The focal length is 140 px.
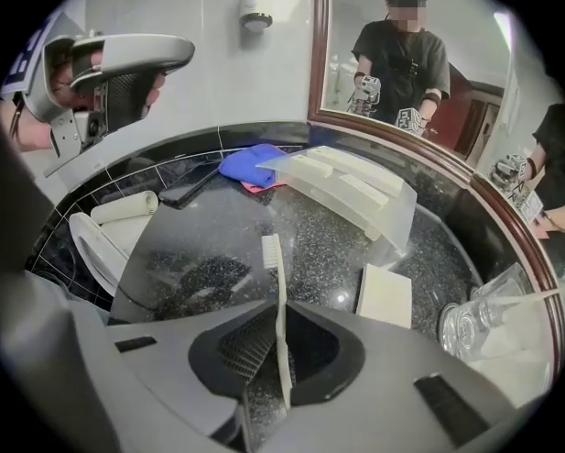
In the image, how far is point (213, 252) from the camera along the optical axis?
0.164m

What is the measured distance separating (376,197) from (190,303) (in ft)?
0.836

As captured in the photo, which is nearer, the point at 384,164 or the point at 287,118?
the point at 384,164

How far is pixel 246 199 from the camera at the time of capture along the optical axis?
23.6cm

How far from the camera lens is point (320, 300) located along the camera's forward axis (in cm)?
12.8

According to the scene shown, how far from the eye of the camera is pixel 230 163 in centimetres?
28.1

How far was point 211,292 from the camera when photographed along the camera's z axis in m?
0.131

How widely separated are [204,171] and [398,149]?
0.430 meters

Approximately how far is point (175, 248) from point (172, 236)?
0.090ft

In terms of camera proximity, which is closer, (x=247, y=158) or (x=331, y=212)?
(x=331, y=212)

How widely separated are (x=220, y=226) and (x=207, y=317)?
14.6cm

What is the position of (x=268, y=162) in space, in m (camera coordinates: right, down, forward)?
(-0.027, -0.125, 0.257)

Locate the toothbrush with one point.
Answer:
(281,306)

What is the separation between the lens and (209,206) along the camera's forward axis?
0.224 metres

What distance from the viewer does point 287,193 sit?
24.6cm

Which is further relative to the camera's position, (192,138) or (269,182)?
(192,138)

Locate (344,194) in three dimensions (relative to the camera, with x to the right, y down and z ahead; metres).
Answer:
(0.083, -0.042, 0.173)

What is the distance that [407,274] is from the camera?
5.46 inches
